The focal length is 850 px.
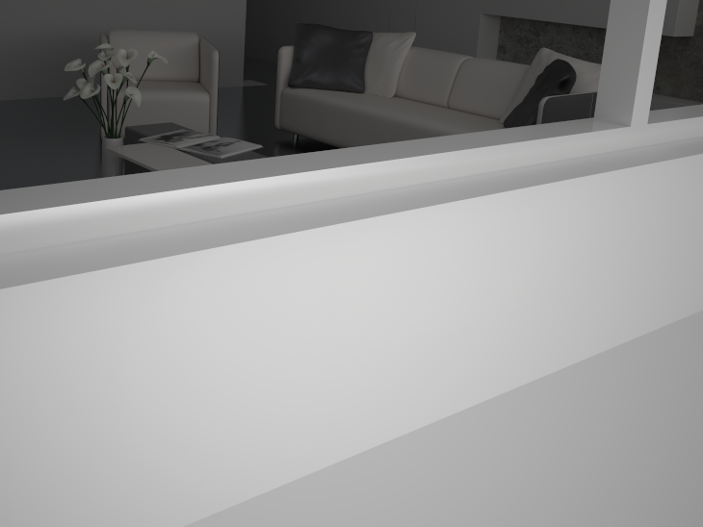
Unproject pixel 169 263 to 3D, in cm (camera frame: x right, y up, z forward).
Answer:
(-38, 0, 179)

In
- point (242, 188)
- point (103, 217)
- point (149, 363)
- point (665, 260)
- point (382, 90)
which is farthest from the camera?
point (382, 90)

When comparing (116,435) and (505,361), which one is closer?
(116,435)

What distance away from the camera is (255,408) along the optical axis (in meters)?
2.09

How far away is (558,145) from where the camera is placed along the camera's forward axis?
203 cm

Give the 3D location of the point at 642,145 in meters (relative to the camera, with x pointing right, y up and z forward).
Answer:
(0.78, 0.32, 2.28)

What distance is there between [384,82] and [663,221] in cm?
303

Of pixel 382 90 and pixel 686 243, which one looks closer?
pixel 686 243

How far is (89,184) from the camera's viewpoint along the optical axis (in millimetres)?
1362

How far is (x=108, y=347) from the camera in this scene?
1.75 meters

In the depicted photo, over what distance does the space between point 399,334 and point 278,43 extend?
318 inches

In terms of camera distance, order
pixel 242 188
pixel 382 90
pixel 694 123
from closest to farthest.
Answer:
pixel 242 188 → pixel 694 123 → pixel 382 90

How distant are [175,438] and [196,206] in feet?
2.44

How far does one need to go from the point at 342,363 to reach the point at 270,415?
24cm

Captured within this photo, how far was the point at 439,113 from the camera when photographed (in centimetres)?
530

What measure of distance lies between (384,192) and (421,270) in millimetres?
698

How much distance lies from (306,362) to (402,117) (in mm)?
3228

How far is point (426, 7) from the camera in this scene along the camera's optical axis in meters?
8.01

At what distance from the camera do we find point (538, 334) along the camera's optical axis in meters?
2.82

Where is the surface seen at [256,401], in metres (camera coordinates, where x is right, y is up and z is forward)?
(-0.23, -0.33, 2.08)

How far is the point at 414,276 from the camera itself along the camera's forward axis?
7.62 ft

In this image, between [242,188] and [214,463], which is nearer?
[242,188]

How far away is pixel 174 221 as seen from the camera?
139 centimetres
